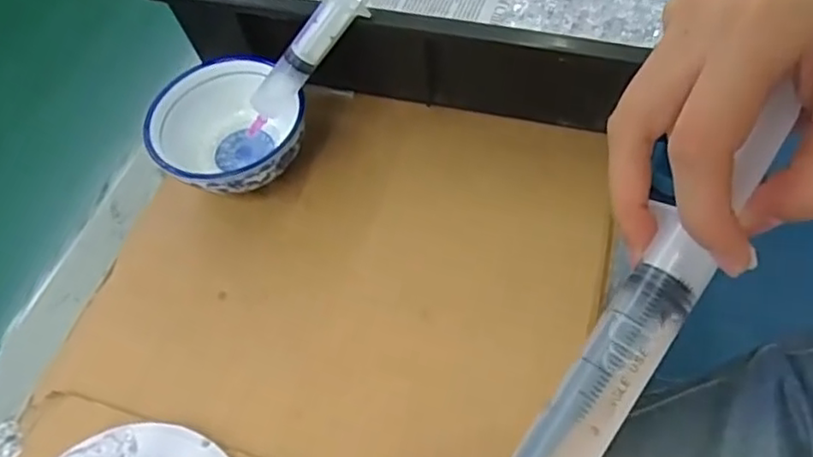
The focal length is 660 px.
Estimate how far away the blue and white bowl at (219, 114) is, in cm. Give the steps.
Edge pixels: (143, 125), (304, 125)
Physical size ≈ 10.8 cm
Size in the image = 304 − 143 = 161 px
Depth = focal length × physical size ÷ size in the image = 660 × 10.8 ÷ 161 = 44.3 cm
